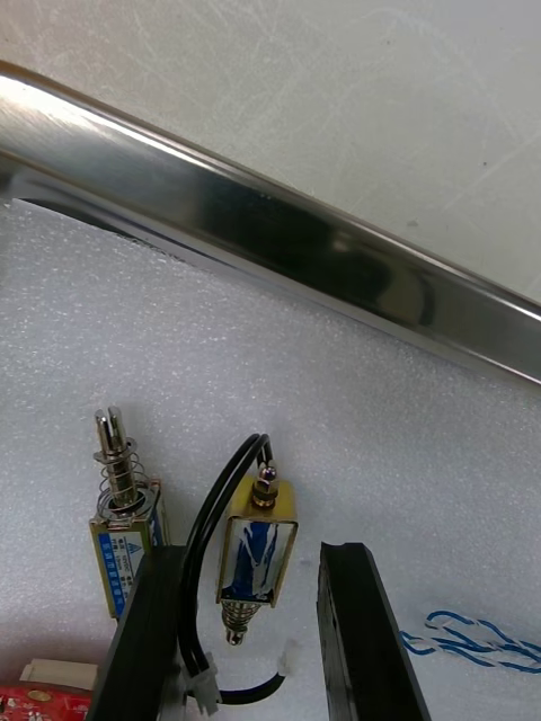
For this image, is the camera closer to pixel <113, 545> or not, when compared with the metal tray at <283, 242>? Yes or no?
no

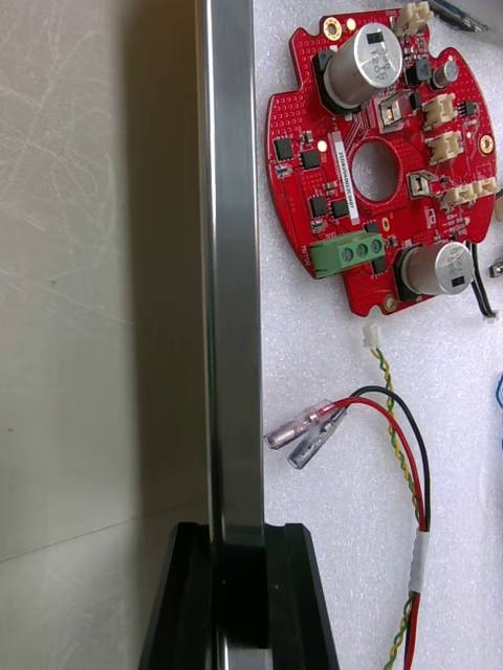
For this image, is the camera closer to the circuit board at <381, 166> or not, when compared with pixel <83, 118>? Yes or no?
no

